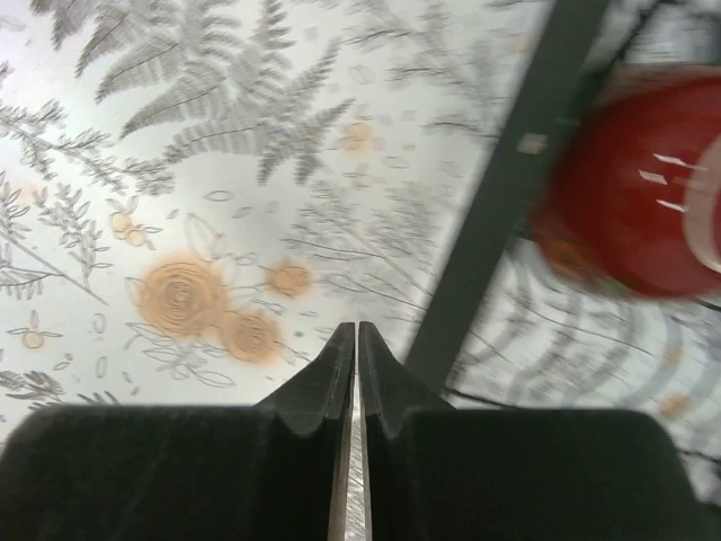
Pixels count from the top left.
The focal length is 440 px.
What is the distance between the camera and the spot at (277, 158)? Answer in m. 0.219 metres
I need the actual distance from the spot at (581, 383) to the spot at (504, 319), not the on-screen one. Answer in m. 0.075 metres
camera to the spot at (518, 358) distance pls
Answer in m. 0.271 metres
Kindly provide the distance between the spot at (518, 358) and the spot at (255, 347). Answer in m. 0.158 metres
Quick one: depth of the spot at (504, 319)? Answer in m. 0.262 metres
Check which of the spot at (581, 383) and the spot at (14, 256) is farther from the camera. the spot at (581, 383)
